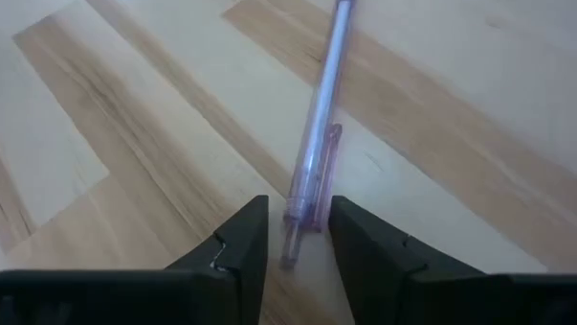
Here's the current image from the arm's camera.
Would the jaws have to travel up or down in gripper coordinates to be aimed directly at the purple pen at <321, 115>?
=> It's up.
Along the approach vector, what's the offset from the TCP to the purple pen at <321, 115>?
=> Roughly 2.0 cm ahead of the tips.
